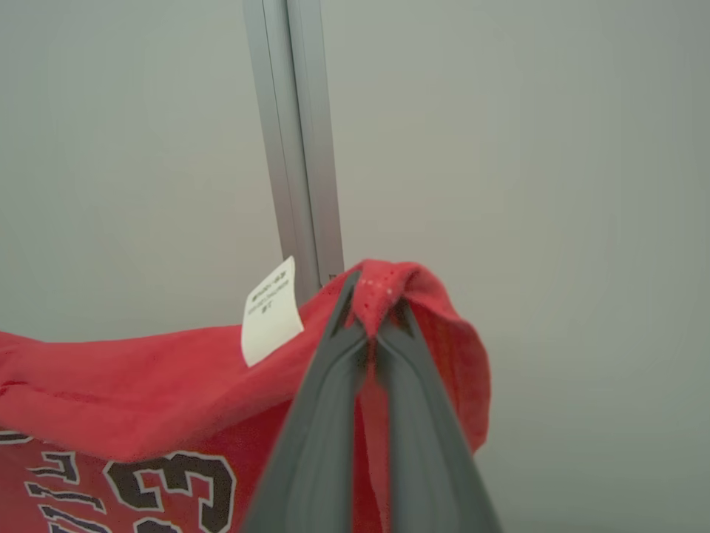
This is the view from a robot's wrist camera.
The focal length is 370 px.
Question: Using depth, how far is the spot at pixel (x=63, y=250) from the spot at pixel (x=24, y=292)?
Answer: Roughly 0.102 m.

Question: Is the spot at pixel (x=24, y=292) more remote from the camera than the spot at pixel (x=663, y=368)? Reply YES or NO.
Answer: YES.

Question: Please verify whether the lens is less than 0.6 m from the spot at pixel (x=444, y=192). Reply YES or NO.
Answer: YES.

Question: how far apart the spot at pixel (x=241, y=215) and the spot at pixel (x=466, y=278)
Answer: Roughly 0.246 m.

Question: Could you work out the distance between the spot at pixel (x=444, y=192) and the spot at pixel (x=663, y=368)?
Answer: Roughly 0.312 m.

Question: In terms of distance to the camera, which is greater: the spot at pixel (x=606, y=255) or the spot at pixel (x=63, y=250)?
Answer: The spot at pixel (x=63, y=250).

